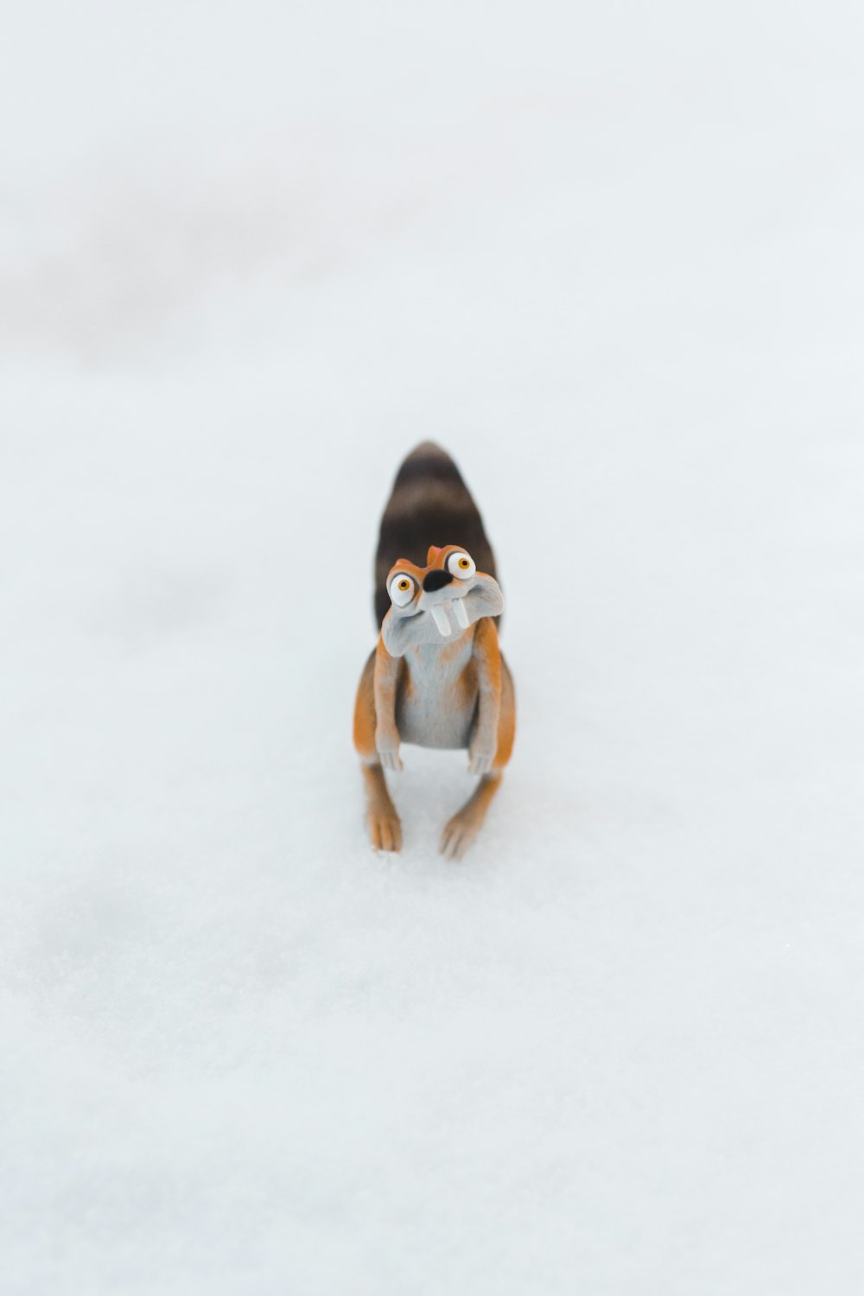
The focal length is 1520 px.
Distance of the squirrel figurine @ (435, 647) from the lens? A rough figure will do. Around 0.29 m.
